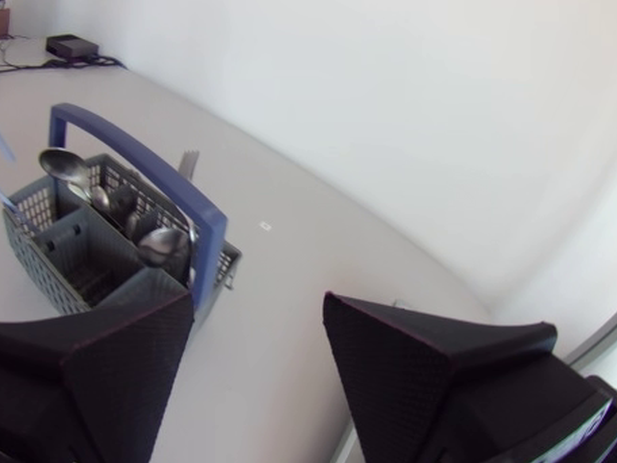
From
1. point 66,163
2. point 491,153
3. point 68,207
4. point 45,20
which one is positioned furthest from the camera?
point 45,20

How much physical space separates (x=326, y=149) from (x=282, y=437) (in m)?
0.62

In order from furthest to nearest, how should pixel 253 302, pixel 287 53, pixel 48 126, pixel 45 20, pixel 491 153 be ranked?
pixel 45 20 → pixel 287 53 → pixel 491 153 → pixel 48 126 → pixel 253 302

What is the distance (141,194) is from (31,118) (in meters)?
0.47

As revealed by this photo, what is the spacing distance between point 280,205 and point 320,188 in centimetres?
15.1

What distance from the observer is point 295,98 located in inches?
27.11

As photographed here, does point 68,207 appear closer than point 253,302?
Yes

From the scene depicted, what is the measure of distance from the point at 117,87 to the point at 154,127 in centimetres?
26.1

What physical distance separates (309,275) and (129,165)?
375mm

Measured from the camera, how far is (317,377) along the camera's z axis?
36.7 centimetres

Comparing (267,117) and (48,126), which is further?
(267,117)

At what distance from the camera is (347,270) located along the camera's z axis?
1.801 ft

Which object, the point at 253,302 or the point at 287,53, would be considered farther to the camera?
the point at 287,53

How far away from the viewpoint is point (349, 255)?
58.5cm

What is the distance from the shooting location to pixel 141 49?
745 mm

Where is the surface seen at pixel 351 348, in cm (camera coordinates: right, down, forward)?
(1.5, 3.7, 9.4)

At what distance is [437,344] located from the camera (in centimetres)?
5.8

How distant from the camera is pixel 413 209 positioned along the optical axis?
718mm

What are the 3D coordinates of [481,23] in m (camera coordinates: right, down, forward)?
(0.382, -0.417, 0.457)

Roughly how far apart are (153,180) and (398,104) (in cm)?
58.2

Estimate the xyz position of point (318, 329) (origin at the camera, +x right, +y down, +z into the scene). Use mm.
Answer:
(17, 140, 425)

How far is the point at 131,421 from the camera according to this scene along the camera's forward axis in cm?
5.6

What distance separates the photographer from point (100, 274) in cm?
28.6
